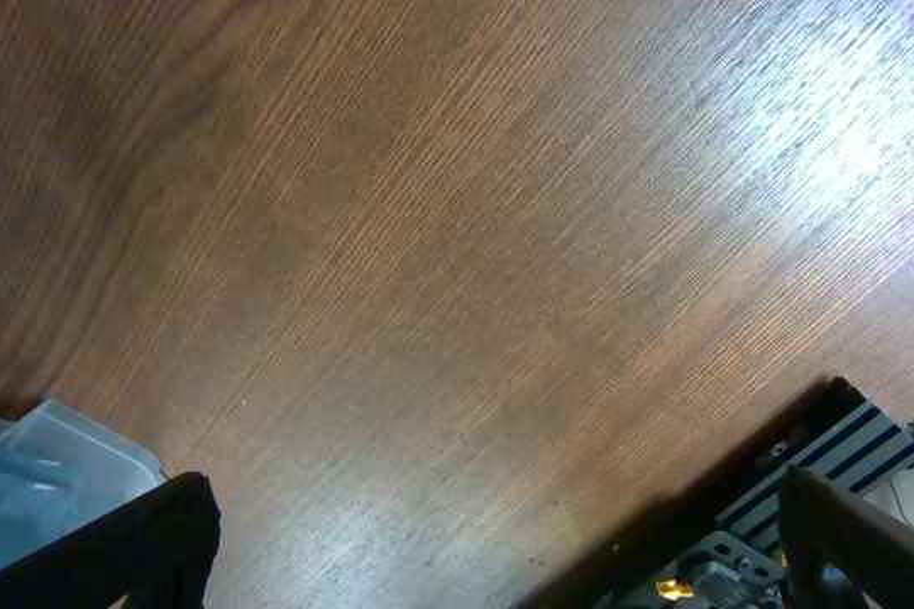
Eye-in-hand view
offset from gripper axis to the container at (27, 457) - left: 23 cm, down: 12 cm
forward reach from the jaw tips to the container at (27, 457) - 15 cm
